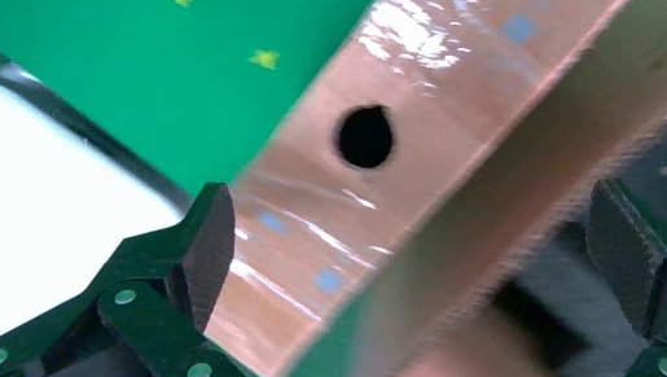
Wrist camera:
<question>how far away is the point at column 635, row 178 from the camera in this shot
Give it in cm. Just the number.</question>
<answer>47.0</answer>
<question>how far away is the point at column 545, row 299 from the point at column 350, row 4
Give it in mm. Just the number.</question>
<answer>251</answer>
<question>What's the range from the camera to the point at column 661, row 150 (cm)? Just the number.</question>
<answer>45.7</answer>
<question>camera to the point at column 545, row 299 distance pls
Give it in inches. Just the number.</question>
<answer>15.6</answer>
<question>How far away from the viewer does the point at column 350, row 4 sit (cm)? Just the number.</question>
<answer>39.0</answer>
